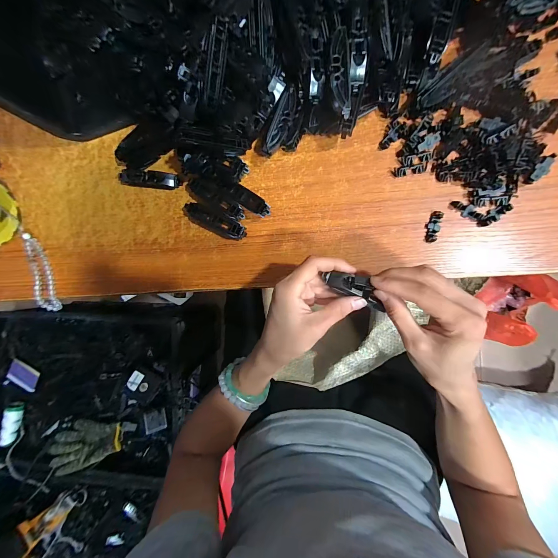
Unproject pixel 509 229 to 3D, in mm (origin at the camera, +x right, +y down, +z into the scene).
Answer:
(250, -54, 293)

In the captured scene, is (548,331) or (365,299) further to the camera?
(548,331)

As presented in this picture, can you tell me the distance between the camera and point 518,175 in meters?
0.285

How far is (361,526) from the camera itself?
205 millimetres

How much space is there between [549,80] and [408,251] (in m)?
0.225

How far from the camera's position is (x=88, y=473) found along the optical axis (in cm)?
70.8

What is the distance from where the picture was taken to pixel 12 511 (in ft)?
2.367

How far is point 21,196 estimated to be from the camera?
38.1 cm

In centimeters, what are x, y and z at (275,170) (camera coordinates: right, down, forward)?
(-0.4, -13.3, 33.0)

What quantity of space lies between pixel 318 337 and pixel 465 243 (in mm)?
201

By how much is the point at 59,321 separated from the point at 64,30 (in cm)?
70.8

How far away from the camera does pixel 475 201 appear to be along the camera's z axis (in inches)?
11.65

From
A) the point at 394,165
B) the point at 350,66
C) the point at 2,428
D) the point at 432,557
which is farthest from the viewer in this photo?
the point at 2,428

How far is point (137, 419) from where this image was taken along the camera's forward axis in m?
0.744

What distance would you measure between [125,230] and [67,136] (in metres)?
0.132

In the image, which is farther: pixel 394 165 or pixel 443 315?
pixel 394 165

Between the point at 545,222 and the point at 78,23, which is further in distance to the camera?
the point at 78,23

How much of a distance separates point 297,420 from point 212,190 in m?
0.311

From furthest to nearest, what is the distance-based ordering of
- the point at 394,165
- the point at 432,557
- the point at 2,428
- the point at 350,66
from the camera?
the point at 2,428
the point at 394,165
the point at 350,66
the point at 432,557

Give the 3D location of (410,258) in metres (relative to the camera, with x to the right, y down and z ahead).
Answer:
(0.151, -0.024, 0.310)

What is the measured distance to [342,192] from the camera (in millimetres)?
320

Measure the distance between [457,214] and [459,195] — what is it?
0.069 ft

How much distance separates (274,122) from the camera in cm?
29.7
